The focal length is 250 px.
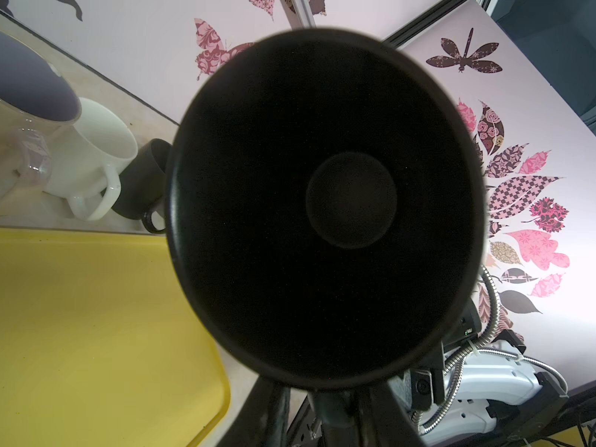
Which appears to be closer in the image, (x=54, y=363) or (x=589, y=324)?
(x=54, y=363)

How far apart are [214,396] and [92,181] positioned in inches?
12.40

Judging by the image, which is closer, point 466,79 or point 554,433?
point 554,433

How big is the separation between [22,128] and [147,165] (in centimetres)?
14.1

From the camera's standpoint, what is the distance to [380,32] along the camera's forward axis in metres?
0.749

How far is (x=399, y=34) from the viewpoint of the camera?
77.5cm

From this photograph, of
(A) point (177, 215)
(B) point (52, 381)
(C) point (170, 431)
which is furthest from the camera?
(C) point (170, 431)

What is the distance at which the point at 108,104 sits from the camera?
0.482 metres

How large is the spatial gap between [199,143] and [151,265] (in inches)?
15.13

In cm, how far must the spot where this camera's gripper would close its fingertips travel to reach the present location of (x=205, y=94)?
9.0

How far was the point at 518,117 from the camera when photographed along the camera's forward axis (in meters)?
0.651

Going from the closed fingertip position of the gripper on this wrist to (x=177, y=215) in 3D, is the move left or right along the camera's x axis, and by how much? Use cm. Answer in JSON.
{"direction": "left", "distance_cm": 3.9}

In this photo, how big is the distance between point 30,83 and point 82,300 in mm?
208

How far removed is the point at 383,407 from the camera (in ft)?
0.213

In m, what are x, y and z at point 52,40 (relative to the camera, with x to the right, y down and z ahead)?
(-0.424, -0.297, 0.460)

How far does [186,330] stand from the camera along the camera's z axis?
39.5cm

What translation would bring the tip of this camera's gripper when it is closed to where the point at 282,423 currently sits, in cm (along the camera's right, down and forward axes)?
(-1.2, 1.0, -1.6)

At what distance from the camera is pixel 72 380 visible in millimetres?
262

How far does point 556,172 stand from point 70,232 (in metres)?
1.010

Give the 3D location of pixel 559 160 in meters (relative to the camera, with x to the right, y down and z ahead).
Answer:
(0.706, -0.158, 0.608)

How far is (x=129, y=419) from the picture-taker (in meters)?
0.285

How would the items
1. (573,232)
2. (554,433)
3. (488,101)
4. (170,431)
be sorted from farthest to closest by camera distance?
1. (488,101)
2. (573,232)
3. (554,433)
4. (170,431)

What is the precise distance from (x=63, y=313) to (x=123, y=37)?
498 mm

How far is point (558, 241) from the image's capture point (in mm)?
596

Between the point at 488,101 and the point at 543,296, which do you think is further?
the point at 488,101

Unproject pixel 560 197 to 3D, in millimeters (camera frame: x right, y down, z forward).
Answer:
(698, -64, 601)

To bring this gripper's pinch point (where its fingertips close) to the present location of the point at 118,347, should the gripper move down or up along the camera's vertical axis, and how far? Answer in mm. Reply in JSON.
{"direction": "down", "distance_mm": 83}
